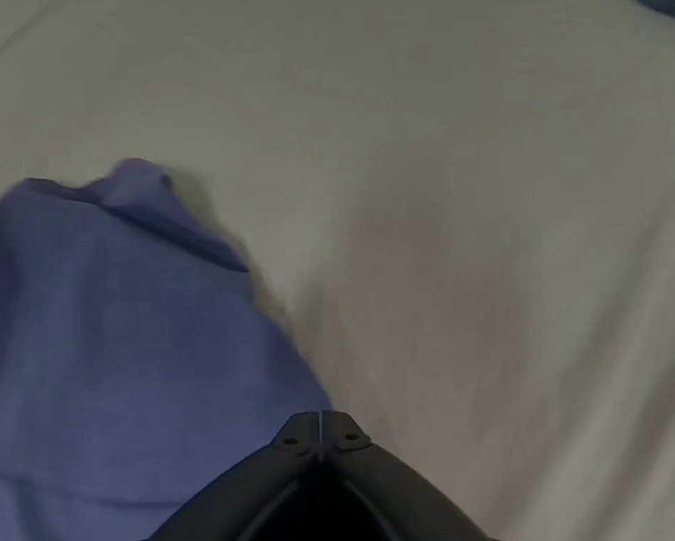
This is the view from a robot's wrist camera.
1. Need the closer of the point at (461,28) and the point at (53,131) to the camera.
the point at (53,131)
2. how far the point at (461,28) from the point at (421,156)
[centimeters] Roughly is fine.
about 18 centimetres
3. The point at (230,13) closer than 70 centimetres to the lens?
yes
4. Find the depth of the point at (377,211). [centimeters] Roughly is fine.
about 21 centimetres
